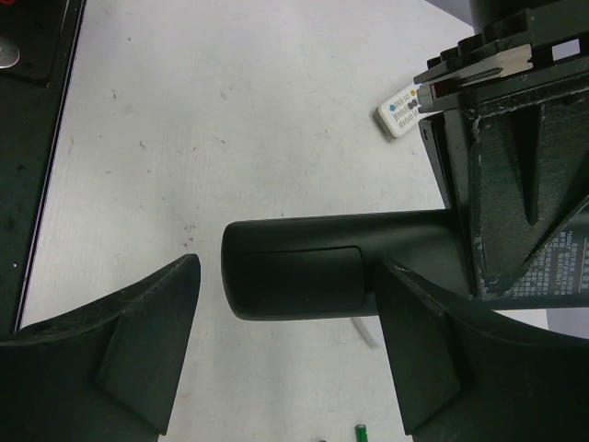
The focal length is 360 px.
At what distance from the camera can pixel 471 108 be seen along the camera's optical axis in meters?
0.114

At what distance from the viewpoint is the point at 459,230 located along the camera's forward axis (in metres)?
0.149

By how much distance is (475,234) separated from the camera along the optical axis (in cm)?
13.8

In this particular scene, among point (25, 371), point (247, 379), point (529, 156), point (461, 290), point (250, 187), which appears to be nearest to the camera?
point (25, 371)

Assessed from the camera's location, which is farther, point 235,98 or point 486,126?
point 235,98

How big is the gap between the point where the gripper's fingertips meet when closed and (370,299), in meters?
0.039

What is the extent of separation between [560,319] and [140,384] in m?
0.711

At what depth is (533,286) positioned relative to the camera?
0.149 meters

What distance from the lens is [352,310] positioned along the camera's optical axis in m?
0.156

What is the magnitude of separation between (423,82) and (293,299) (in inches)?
4.14

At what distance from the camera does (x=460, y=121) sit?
0.119 meters

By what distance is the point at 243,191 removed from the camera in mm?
373

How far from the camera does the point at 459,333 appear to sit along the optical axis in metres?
0.076

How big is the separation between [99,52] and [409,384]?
0.372 m

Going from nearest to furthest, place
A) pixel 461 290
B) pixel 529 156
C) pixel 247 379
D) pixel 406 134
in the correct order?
1. pixel 529 156
2. pixel 461 290
3. pixel 247 379
4. pixel 406 134

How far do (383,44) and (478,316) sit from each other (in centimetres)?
52.8

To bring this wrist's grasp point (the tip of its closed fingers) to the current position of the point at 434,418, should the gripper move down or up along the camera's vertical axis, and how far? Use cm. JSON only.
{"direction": "down", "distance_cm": 3.0}

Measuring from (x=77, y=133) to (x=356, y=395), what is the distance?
37.3 cm

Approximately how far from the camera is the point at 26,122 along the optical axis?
293mm

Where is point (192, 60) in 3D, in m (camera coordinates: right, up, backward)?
(-0.104, 0.166, -0.376)

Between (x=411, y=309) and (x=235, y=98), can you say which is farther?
(x=235, y=98)

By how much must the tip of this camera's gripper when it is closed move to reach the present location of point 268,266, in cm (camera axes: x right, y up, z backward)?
(-0.7, -0.1, -0.1)

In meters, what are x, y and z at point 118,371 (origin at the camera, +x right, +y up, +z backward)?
(-0.039, -0.034, -0.080)

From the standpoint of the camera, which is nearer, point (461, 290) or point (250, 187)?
point (461, 290)

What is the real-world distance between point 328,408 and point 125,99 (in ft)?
1.184

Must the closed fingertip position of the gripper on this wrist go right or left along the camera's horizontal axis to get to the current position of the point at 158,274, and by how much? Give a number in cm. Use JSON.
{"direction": "left", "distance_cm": 4.1}

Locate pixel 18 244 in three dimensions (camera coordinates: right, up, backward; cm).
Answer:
(-21.0, -1.9, -27.5)
